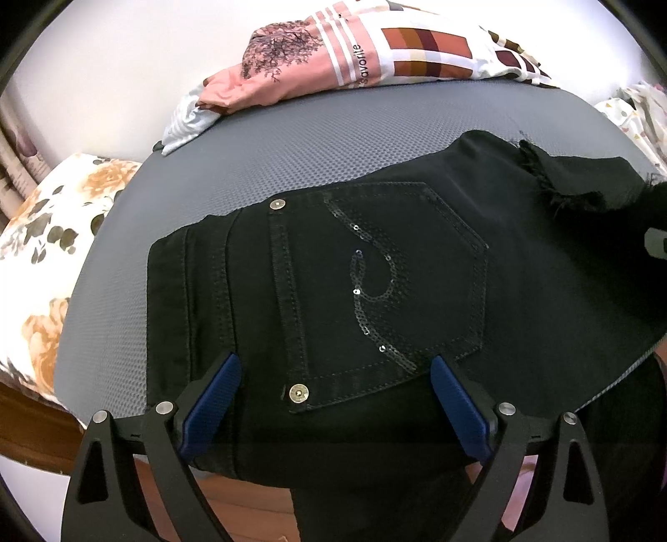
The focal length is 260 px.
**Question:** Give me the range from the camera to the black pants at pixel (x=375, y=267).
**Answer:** 13.6 centimeters

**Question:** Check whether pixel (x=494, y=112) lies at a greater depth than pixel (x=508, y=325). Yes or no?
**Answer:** Yes

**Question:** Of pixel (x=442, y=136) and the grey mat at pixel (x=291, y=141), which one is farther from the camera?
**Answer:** The grey mat at pixel (x=291, y=141)

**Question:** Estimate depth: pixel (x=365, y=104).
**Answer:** 30.7 centimeters

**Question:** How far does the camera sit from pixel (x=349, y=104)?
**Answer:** 31.5 centimeters

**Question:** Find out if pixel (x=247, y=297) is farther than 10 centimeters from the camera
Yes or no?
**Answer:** Yes

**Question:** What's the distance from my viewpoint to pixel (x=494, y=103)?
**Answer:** 26.8 centimeters

